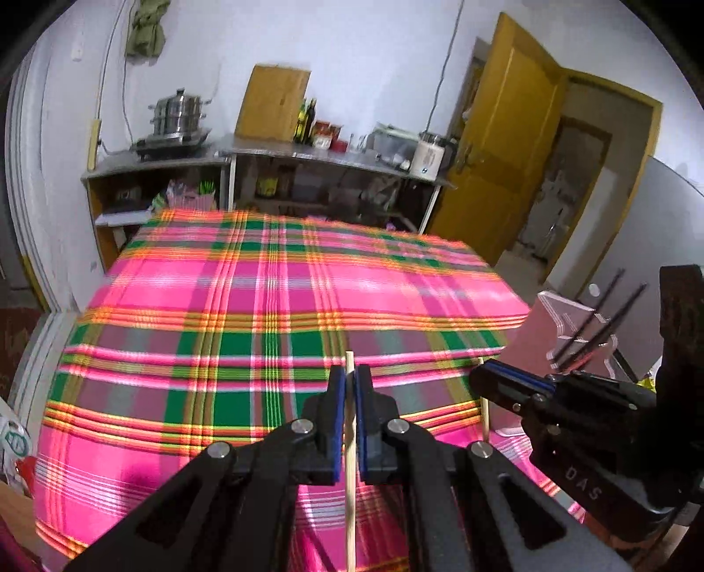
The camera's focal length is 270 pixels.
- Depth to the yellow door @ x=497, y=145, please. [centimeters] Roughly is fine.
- 123 cm
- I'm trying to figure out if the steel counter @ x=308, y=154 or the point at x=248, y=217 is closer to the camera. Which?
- the point at x=248, y=217
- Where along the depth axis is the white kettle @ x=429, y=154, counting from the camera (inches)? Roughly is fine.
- 44 in
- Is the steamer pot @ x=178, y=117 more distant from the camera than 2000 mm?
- no
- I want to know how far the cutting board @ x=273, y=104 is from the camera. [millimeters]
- 1086 mm
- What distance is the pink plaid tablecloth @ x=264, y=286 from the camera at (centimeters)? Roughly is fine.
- 34 cm
